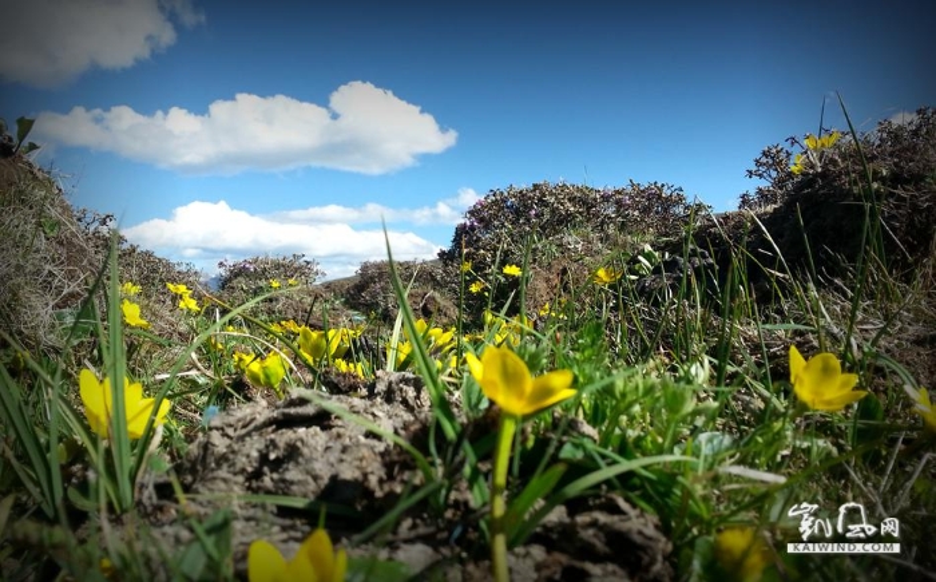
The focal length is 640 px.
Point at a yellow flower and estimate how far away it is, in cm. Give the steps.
Location: (518, 381)
Edge pixels: (468, 365), (571, 396)
Size in the image = sqrt((571 - 468)^2 + (396 - 365)^2) = 108 px
True size ≈ 2.9 cm
Distance from the camera = focal length * true size / size in the image = 640 * 2.9 / 108 = 17.2 cm
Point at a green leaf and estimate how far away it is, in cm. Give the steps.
Location: (532, 495)
Edge pixels: (506, 527), (562, 463)
Size in the image = sqrt((562 - 506)^2 + (527 - 463)^2) = 85 px
True size ≈ 2.3 cm
Distance from the camera = focal length * true size / size in the image = 640 * 2.3 / 85 = 17.3 cm
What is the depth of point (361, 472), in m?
0.203
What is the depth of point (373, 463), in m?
0.206
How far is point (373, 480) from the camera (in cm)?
20.0
